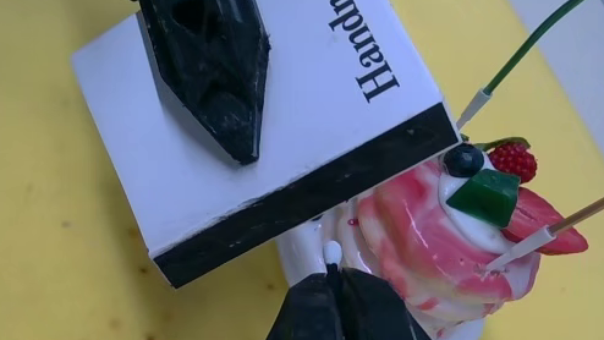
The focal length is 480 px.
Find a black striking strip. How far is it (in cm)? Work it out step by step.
Pixel: (410, 143)
Endpoints: (164, 273), (450, 122)
Span in the image = √((450 − 164)² + (273 − 122)²) = 323 px
Real span ≈ 8.2 cm
Distance = focal length × real span ÷ span in the image = 480 × 8.2 ÷ 323 = 12.2 cm
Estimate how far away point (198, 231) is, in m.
0.122
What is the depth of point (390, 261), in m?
0.192
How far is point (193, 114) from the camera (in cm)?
11.5
